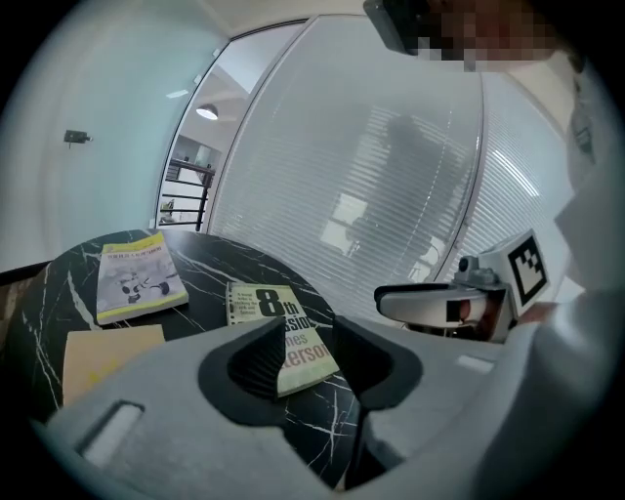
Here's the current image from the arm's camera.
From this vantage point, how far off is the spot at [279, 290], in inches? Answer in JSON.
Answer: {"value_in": 14.8}
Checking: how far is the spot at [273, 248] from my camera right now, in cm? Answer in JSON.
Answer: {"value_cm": 64.9}
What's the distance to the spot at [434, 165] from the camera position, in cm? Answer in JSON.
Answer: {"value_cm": 42.0}
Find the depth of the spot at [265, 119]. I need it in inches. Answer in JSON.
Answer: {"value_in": 22.2}
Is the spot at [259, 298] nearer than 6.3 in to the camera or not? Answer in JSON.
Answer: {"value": false}
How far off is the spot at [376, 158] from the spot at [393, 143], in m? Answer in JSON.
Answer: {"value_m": 0.096}
